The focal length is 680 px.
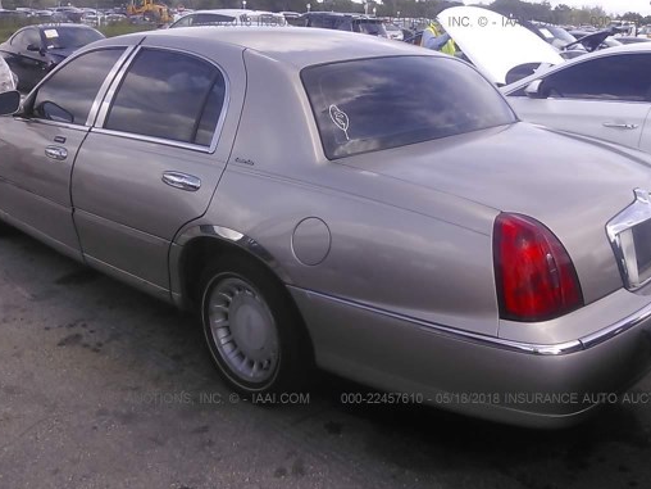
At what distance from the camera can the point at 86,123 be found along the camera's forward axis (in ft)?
12.5

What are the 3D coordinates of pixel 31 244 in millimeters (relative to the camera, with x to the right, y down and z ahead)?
(-2238, 0, 5232)

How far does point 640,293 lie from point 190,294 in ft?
6.46

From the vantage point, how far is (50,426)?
2937mm

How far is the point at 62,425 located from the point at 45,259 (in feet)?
7.37

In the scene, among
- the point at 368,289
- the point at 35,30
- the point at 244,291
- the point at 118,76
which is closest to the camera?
the point at 368,289

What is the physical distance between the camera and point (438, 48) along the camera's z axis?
11.2 metres

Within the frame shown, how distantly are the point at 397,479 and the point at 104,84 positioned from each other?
2625 mm

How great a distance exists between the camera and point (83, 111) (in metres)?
3.89

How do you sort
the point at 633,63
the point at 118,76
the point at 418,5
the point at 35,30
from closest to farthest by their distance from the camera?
the point at 118,76, the point at 633,63, the point at 35,30, the point at 418,5

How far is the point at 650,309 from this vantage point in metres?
2.48

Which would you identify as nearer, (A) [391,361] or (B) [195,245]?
(A) [391,361]

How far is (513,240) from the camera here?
2.24m

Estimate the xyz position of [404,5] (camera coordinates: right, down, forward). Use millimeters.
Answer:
(6385, -19300, 55436)

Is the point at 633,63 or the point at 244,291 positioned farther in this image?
the point at 633,63

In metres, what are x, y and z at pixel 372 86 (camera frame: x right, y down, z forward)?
(0.21, -0.72, 3.14)

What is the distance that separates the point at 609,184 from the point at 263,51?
1614 millimetres

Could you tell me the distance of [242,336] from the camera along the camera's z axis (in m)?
3.08

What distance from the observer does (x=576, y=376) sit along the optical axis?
7.37 ft

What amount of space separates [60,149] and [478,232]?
8.66ft

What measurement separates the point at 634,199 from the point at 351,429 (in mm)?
1481

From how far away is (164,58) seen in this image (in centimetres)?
351

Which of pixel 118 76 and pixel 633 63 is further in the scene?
pixel 633 63
